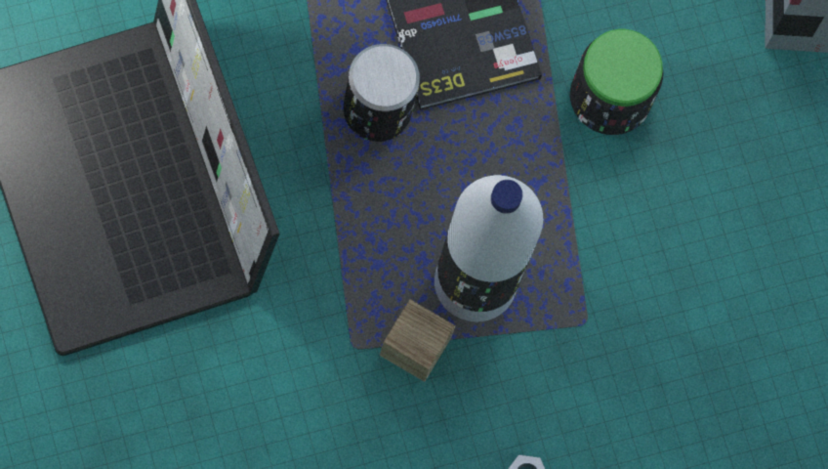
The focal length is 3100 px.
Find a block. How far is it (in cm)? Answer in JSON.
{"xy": [417, 340], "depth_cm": 320.4}
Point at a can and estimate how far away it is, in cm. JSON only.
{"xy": [381, 92], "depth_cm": 322.1}
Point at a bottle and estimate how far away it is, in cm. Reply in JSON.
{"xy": [487, 247], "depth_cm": 304.0}
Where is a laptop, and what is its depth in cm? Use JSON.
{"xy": [131, 181], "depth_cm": 327.4}
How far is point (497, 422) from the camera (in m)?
3.244
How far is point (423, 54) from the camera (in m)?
3.338
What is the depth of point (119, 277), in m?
3.244
